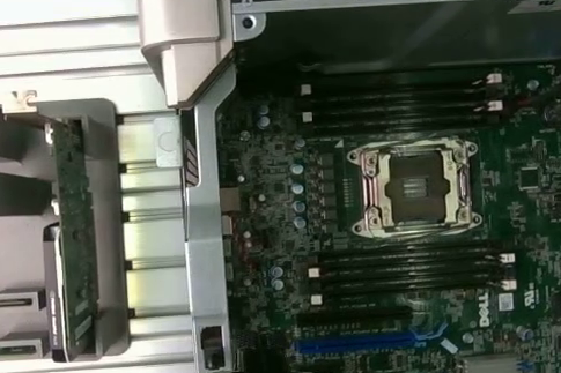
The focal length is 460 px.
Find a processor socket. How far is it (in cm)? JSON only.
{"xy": [416, 194], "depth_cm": 35.2}
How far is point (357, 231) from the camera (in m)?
0.353
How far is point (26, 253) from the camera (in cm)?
36.1
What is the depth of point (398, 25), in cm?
24.5
